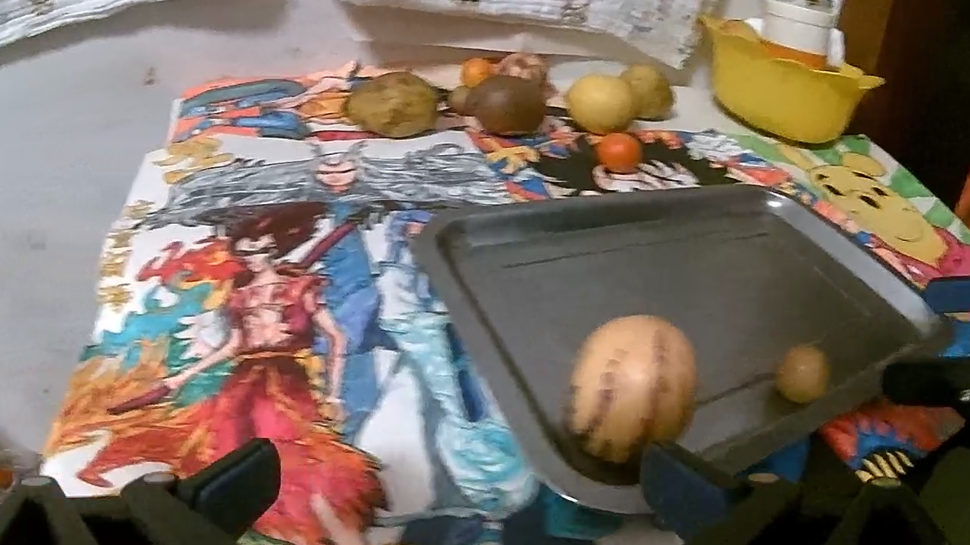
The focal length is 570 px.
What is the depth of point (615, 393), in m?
0.185
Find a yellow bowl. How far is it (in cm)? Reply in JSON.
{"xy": [797, 102], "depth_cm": 47.9}
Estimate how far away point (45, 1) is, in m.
0.369
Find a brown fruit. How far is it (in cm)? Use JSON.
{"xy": [508, 106], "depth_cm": 42.8}
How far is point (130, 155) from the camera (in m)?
0.511
